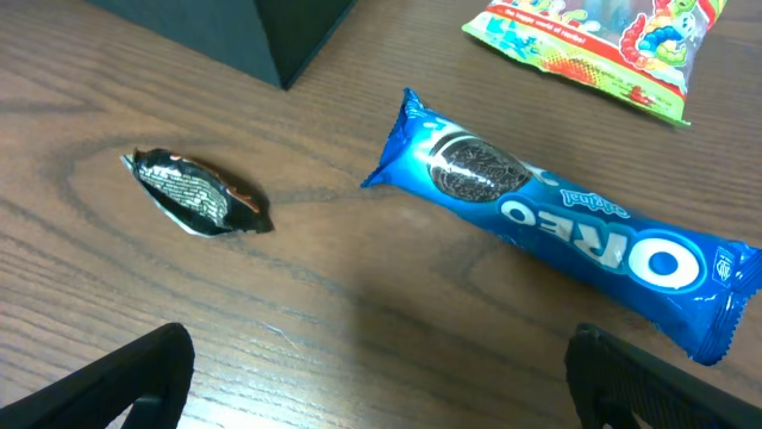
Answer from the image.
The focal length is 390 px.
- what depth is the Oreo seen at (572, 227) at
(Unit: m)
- roughly 0.168 m
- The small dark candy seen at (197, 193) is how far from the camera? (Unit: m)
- roughly 0.191 m
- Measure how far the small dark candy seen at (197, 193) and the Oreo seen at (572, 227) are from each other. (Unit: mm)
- roughly 177 mm
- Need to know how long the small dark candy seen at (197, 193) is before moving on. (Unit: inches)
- roughly 3.3 in
